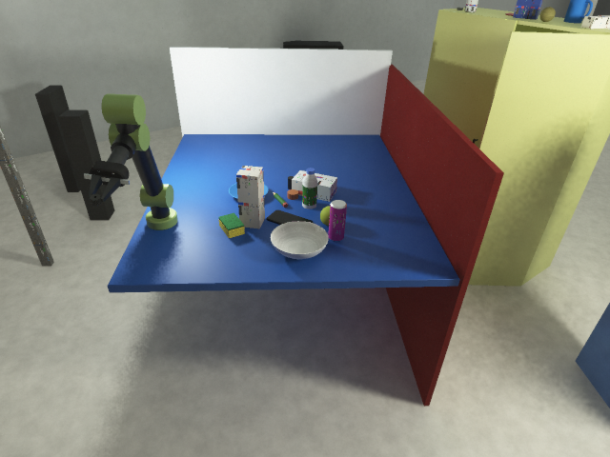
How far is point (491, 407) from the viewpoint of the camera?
62.06 inches

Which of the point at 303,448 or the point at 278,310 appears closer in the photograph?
the point at 303,448

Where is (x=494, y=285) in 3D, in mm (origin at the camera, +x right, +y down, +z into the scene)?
(986, 295, 2161)

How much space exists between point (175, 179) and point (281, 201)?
48.8cm

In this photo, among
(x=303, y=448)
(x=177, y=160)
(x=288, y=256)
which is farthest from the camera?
(x=177, y=160)

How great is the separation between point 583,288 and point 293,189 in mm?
1660

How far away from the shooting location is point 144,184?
131.2 cm

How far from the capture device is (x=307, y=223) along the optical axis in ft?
4.531

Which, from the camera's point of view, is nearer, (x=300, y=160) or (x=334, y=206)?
(x=334, y=206)

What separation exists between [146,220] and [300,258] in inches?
22.15

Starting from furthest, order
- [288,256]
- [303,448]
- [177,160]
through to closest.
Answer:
[177,160]
[303,448]
[288,256]

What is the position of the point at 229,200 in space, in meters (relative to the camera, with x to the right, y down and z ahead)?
(-0.291, -0.108, 1.591)

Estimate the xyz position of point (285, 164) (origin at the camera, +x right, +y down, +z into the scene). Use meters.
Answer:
(-0.088, -0.291, 1.875)

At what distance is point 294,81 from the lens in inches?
79.99

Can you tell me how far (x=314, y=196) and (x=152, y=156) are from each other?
0.575 meters

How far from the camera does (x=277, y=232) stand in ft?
4.437

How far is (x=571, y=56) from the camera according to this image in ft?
5.049

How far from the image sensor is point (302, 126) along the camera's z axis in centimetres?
216.0

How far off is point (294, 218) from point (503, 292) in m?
1.286

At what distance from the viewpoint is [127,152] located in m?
1.135

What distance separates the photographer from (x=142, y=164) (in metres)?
1.244

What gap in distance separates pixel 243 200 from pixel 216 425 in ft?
2.681
